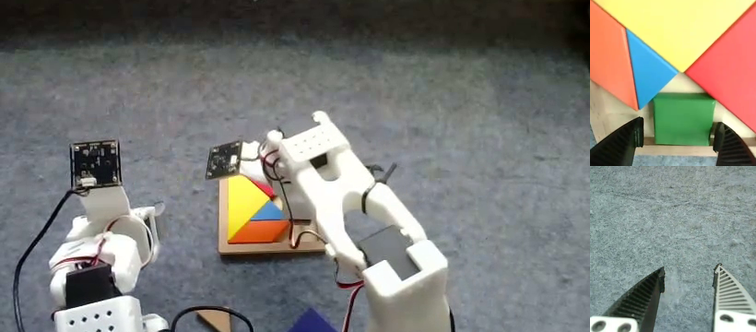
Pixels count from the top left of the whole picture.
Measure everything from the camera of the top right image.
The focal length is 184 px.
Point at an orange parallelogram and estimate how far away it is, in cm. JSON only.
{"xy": [603, 54], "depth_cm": 9.4}
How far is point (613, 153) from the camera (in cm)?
9.0
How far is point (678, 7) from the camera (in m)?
0.08
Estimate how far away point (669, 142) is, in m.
0.12
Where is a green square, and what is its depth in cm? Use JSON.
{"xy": [683, 118], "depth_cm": 10.7}
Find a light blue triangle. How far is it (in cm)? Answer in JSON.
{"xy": [649, 71], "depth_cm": 9.5}
